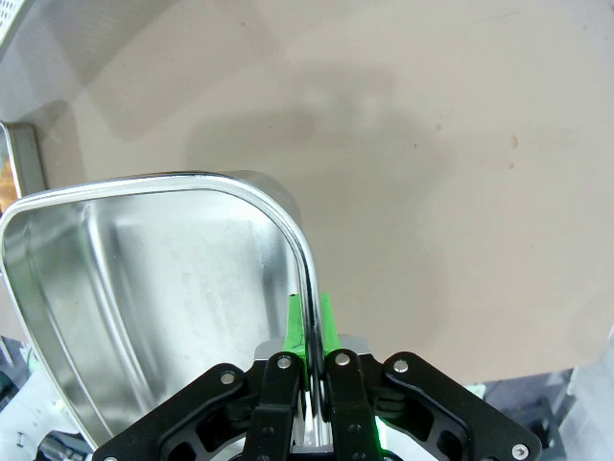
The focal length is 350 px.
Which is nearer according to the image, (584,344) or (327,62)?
(327,62)

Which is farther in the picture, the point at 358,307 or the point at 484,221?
the point at 358,307

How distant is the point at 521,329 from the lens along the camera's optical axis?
0.35 metres

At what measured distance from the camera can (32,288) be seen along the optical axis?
168mm

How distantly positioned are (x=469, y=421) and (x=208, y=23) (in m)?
0.33

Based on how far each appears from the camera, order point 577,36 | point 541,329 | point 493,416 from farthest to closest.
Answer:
point 541,329, point 577,36, point 493,416

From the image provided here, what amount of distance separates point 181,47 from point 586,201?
0.44 meters

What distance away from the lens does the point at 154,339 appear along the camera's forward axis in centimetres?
25.0

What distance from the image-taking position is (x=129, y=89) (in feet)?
0.95

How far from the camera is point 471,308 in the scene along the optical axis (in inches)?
13.51

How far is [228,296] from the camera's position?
233 millimetres

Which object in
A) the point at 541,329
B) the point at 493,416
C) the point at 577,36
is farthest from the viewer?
the point at 541,329

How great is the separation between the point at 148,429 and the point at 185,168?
27.3 cm

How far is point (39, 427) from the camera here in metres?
0.52

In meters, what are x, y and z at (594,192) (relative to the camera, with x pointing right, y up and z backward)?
(0.313, 0.049, -0.285)

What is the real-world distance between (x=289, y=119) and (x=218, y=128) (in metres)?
0.07

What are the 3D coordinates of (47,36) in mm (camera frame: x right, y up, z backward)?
(-297, 229, -267)

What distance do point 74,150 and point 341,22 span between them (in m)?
0.30

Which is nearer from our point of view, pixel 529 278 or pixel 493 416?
pixel 493 416

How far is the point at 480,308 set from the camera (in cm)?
34.3

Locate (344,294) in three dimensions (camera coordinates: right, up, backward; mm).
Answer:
(38, -57, -347)

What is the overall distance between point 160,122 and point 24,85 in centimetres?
21.4

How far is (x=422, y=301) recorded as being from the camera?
344 millimetres
